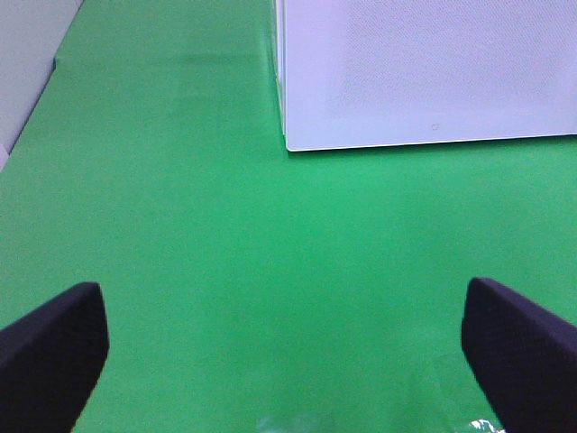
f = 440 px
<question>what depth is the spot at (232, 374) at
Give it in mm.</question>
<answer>379 millimeters</answer>
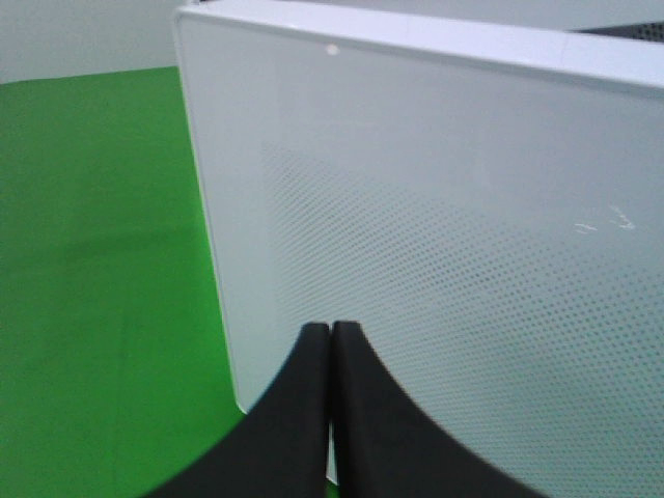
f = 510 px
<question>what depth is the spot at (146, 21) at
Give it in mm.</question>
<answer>781 millimeters</answer>
